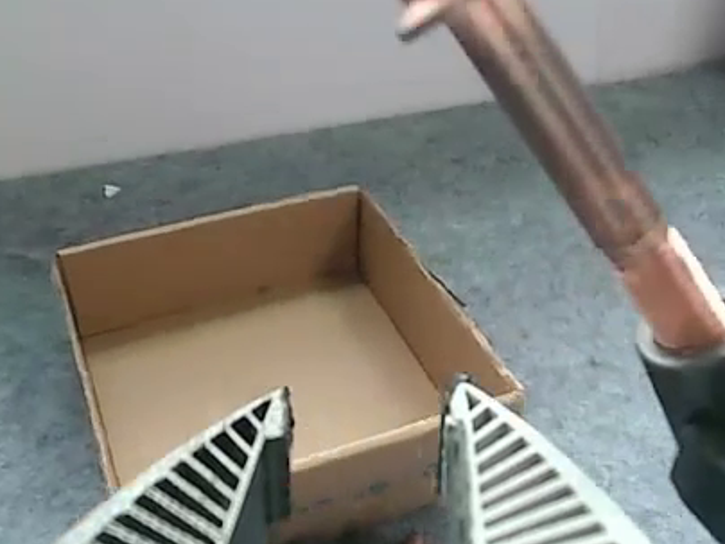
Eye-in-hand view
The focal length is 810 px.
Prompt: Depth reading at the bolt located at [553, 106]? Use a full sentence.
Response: The bolt located at [553, 106] lies at roughly 0.102 m from the camera.

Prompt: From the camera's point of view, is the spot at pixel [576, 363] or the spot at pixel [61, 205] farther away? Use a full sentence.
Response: Given the spot at pixel [61, 205] and the spot at pixel [576, 363], the farther one from the lens is the spot at pixel [61, 205].

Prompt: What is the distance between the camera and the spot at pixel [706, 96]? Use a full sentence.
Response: The depth at the spot at pixel [706, 96] is 0.617 m.

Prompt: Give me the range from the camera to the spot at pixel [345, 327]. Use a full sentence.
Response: The camera sees the spot at pixel [345, 327] at a depth of 0.405 m.

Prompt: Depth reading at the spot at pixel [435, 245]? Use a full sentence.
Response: The picture puts the spot at pixel [435, 245] at a depth of 0.464 m.

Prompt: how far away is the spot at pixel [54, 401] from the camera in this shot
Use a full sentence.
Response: The picture puts the spot at pixel [54, 401] at a depth of 0.360 m.

